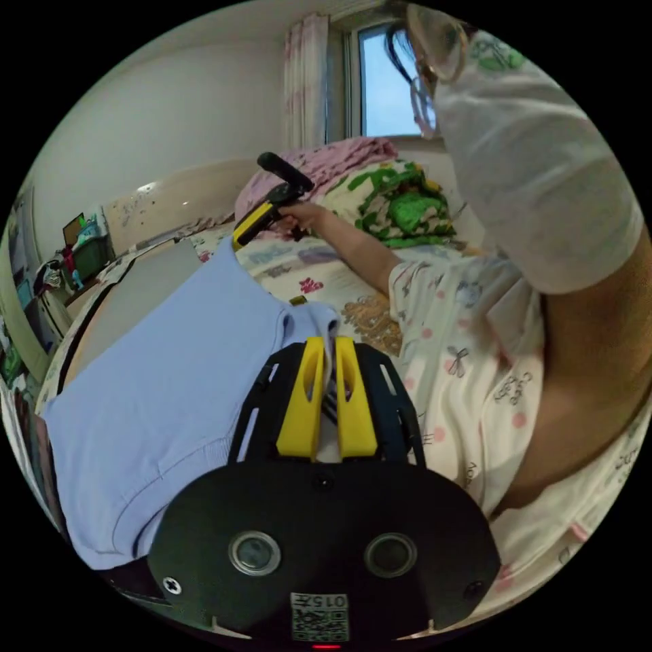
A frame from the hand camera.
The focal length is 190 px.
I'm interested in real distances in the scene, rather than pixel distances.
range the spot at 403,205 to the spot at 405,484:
0.70 m
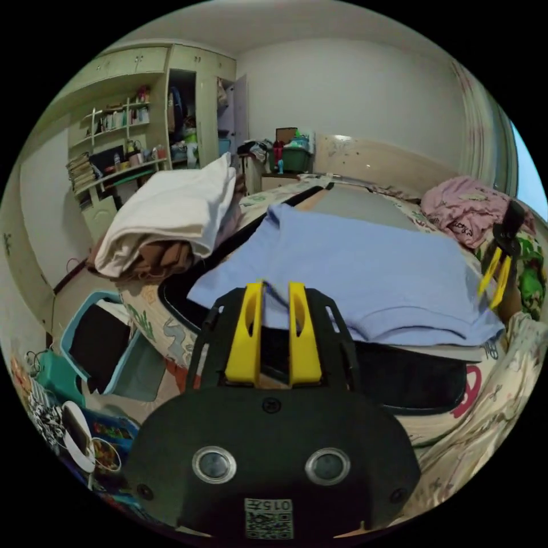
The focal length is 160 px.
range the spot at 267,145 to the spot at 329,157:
0.77 m
